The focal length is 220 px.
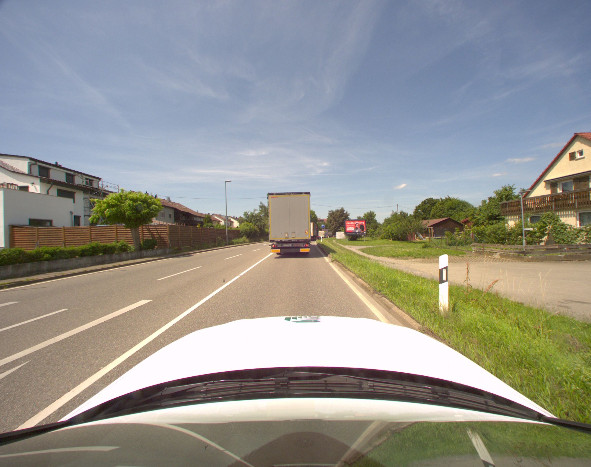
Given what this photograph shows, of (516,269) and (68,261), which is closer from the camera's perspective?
(68,261)

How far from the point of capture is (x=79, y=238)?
16.3 metres

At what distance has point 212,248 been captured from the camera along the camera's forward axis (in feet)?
71.5

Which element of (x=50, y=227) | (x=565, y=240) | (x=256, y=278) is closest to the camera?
(x=256, y=278)

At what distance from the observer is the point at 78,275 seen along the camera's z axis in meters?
8.62

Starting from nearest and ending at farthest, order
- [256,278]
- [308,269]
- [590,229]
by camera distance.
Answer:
[256,278] → [308,269] → [590,229]

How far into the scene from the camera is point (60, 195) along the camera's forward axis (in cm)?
2228

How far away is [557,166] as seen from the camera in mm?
19271

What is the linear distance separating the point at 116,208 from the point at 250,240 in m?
23.2

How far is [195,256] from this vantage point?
1541 cm

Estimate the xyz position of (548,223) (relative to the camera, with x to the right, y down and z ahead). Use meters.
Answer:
(19.59, -0.66, 17.43)

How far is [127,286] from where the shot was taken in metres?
6.76

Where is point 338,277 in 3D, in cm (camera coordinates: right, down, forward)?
(131, 150, 737)

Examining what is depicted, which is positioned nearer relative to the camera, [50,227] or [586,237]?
[586,237]

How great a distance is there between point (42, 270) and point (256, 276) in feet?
28.7

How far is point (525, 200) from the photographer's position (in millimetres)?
19917

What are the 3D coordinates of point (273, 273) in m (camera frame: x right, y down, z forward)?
(-1.01, 1.55, 8.46)

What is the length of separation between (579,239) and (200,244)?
2976cm

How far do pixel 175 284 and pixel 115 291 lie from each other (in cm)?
144

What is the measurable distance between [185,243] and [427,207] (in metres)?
75.0

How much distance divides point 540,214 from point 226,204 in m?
31.4

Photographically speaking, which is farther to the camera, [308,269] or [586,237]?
[586,237]

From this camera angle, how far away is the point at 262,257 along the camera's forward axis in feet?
47.5
